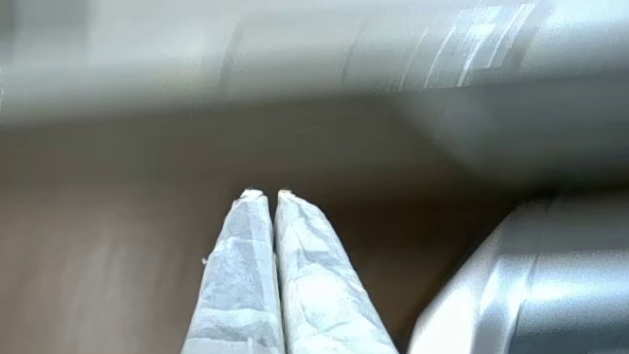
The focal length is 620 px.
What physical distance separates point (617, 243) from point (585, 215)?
37mm

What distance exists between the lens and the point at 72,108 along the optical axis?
270 mm

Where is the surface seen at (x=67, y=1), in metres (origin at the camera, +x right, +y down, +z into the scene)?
(-0.205, -0.146, 0.503)

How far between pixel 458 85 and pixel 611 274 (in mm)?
417

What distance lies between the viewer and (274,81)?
0.268 meters

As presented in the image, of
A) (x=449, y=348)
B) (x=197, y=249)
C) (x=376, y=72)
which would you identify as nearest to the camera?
(x=376, y=72)

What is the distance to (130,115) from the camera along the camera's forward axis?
0.286 meters

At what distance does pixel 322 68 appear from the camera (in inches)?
10.64

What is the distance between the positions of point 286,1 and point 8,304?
602 mm

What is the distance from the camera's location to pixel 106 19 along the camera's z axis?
50.0cm

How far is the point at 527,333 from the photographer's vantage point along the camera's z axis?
60.0 centimetres

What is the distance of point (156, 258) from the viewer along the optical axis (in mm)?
838

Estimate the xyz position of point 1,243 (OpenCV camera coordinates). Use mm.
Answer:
(-455, 94, 834)

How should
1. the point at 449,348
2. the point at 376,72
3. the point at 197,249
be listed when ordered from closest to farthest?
the point at 376,72, the point at 449,348, the point at 197,249

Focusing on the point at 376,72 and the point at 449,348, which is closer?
the point at 376,72

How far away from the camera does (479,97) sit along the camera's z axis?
0.306m

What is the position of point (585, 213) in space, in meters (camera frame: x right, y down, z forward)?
(0.270, 0.040, 0.671)

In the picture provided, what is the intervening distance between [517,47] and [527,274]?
1.268 feet

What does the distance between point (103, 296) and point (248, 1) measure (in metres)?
0.500

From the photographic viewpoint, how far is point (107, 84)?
26.3cm

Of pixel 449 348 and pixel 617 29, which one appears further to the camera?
pixel 449 348

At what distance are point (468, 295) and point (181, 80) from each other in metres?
0.429

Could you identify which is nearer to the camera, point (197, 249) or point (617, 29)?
point (617, 29)
